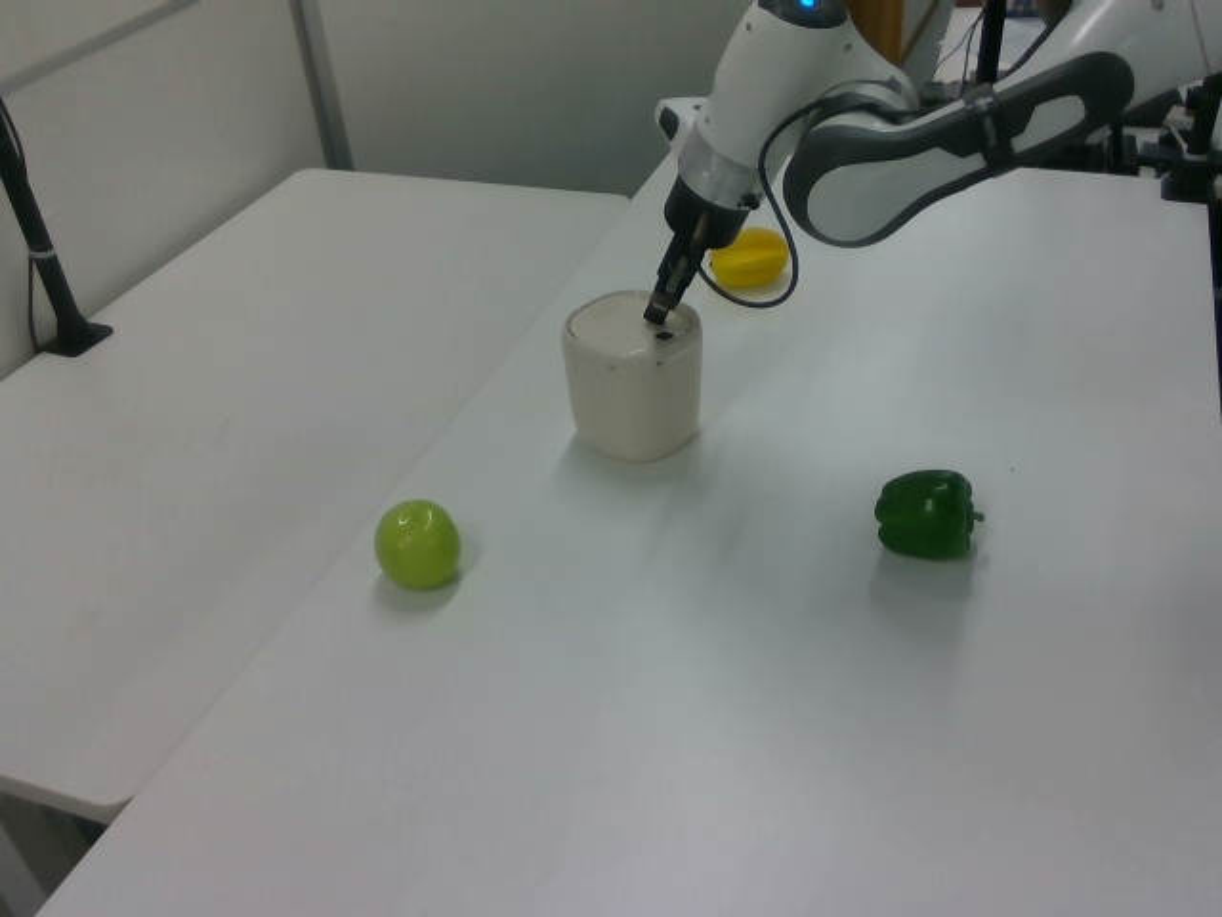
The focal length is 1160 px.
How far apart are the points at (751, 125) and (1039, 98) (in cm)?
23.1
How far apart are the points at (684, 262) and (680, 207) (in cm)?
5.5
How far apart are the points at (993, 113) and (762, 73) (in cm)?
18.6
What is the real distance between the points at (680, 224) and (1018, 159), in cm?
31.0
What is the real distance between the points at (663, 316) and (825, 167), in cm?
31.8
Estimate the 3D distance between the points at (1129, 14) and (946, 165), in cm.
15.6
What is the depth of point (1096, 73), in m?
0.82
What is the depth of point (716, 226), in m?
1.05
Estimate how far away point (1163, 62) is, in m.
0.83
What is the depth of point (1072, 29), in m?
0.83
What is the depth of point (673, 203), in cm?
106.3
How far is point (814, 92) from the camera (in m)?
0.95
